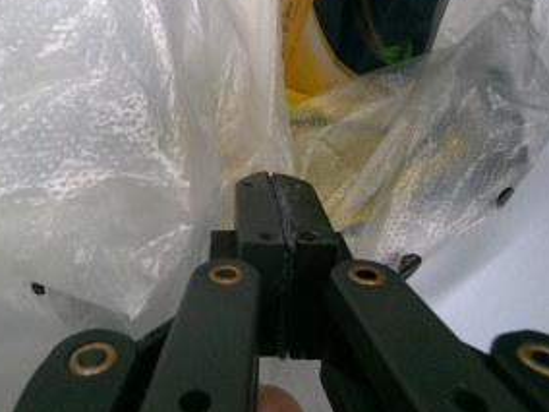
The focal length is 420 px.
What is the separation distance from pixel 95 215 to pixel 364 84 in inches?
3.37

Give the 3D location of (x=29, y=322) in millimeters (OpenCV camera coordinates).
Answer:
(-76, 36, 122)

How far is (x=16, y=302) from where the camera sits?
127mm

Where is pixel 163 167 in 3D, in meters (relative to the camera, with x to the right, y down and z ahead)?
(-0.033, -0.012, 0.122)

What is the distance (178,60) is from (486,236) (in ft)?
0.368

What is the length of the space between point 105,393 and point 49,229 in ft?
0.258

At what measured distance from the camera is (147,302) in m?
0.103

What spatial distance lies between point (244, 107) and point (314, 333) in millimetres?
69

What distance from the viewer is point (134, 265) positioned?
0.357 ft

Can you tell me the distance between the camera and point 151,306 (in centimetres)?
10.3

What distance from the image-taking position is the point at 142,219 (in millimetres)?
116

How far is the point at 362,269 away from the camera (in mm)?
77

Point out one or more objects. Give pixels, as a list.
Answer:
- clear plastic bag [58,134]

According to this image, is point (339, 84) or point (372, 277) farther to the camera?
point (339, 84)

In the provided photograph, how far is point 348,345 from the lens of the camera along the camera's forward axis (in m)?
0.072

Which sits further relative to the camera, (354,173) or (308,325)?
(354,173)

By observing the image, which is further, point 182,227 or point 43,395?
point 182,227

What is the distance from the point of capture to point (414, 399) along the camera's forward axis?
1.95 inches
